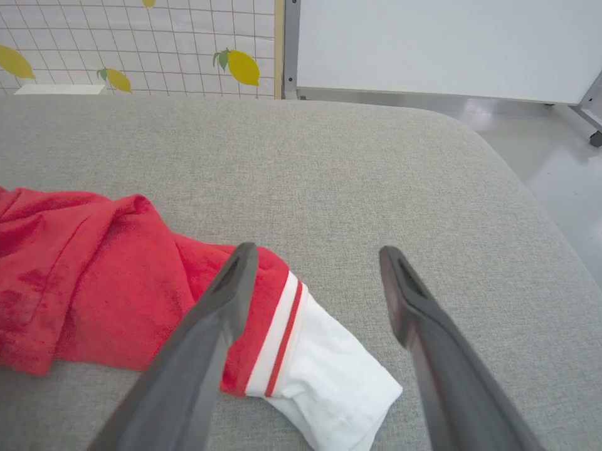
| nearer of the surface at (327, 234) and the surface at (79, 373) | surface at (79, 373) |
| the surface at (502, 291) distance to camera (cm) | 23.8 |
| the white sleeve seen at (332, 383) depth (from camera) (cm) | 16.1 |
| range to the surface at (246, 180) (cm) | 28.4 |
| viewer distance to the surface at (399, 181) (cm) | 31.0 |
